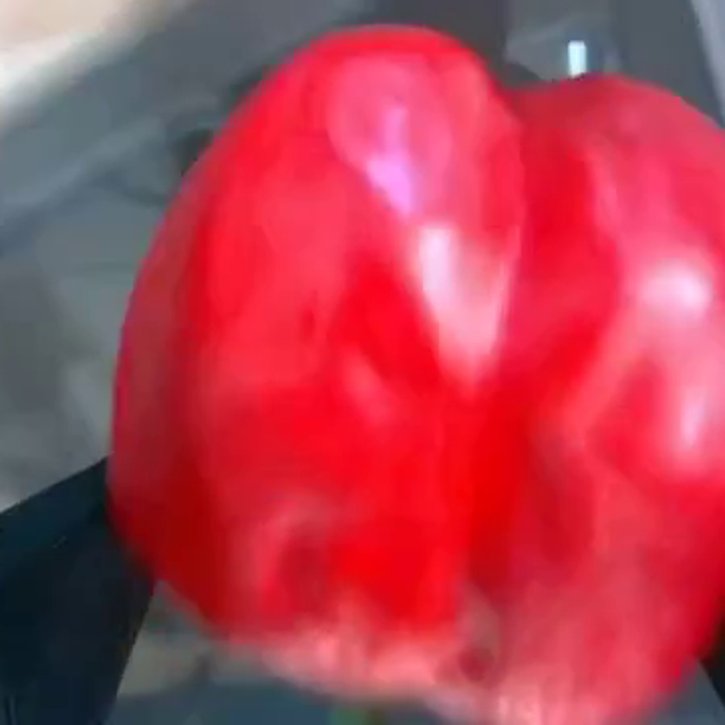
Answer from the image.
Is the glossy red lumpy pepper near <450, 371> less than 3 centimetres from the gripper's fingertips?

no

